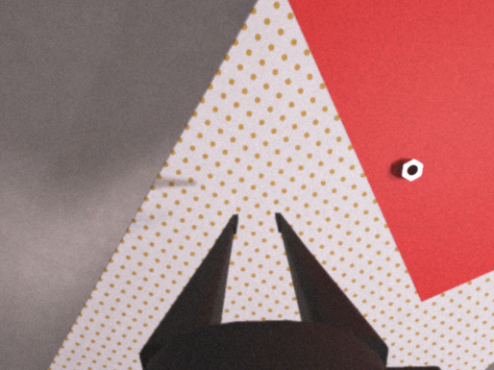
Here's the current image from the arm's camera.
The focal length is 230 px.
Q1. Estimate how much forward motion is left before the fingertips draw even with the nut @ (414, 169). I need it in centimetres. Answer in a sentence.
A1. Along where the gripper points, the separation between its tips and the nut @ (414, 169) is 8.9 cm.

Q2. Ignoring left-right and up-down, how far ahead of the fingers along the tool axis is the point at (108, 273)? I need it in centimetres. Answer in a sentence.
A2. Along where the gripper points, the separation between its tips and the point at (108, 273) is 8.3 cm.

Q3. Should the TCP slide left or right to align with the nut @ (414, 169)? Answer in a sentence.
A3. Compared with the jaws, the nut @ (414, 169) is off to the right.

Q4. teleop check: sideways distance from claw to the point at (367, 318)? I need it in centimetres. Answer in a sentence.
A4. The side offset from the fingertips to the point at (367, 318) works out to 14.7 cm right.

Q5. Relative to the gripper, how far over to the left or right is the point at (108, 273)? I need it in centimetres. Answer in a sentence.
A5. Measured sideways from the fingers, the position of the point at (108, 273) is 17.9 cm left.

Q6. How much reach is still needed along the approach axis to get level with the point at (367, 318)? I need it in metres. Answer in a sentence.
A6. For the fingertips to be even with the point at (367, 318), the arm must advance 0.087 m.

